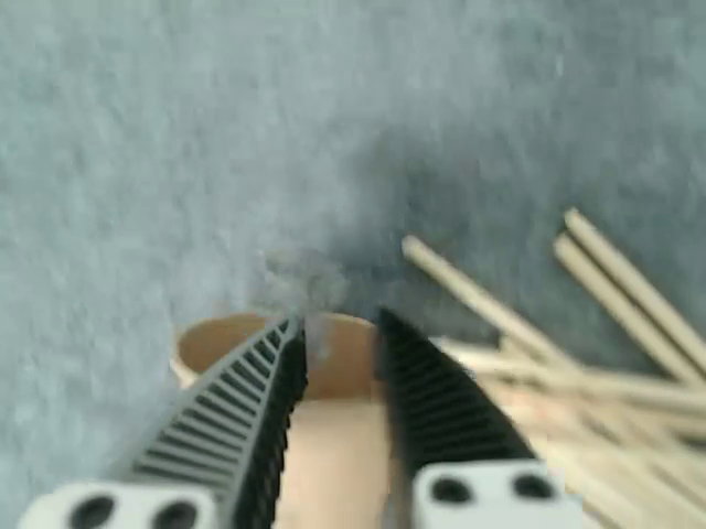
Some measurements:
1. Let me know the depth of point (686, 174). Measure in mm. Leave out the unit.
175
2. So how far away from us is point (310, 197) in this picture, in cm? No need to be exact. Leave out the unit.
19
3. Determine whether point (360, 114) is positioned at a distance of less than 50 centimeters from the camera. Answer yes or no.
Yes.
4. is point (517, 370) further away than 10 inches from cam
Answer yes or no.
No.
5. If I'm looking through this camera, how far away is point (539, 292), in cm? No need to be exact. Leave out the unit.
19
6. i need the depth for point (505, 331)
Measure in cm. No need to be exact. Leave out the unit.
19
